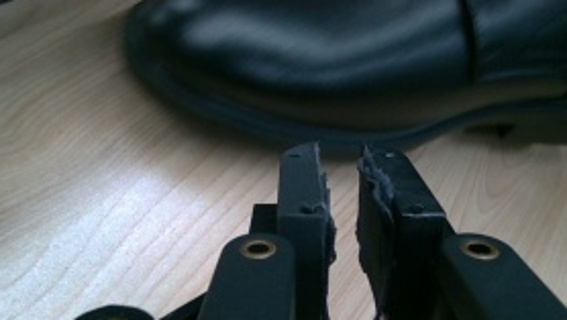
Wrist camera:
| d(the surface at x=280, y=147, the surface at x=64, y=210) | 9.6 cm |
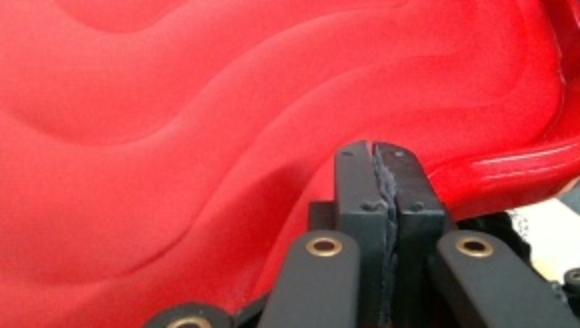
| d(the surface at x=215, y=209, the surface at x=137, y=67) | 4.1 cm |
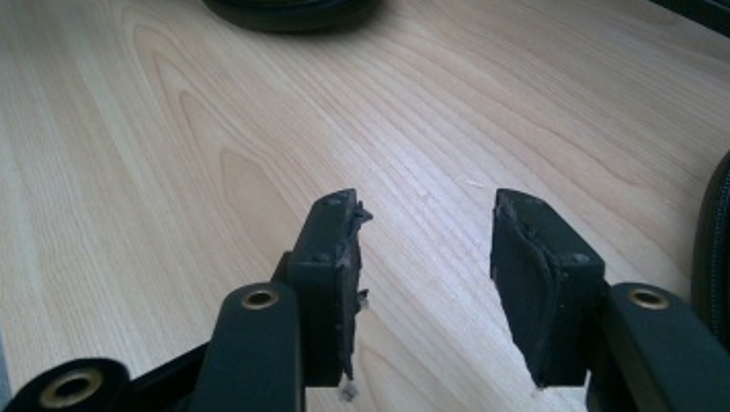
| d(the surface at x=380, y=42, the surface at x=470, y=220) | 12.6 cm |
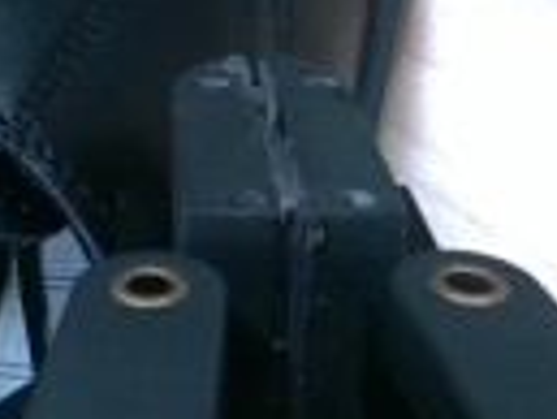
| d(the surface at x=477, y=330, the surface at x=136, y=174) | 5.0 cm |
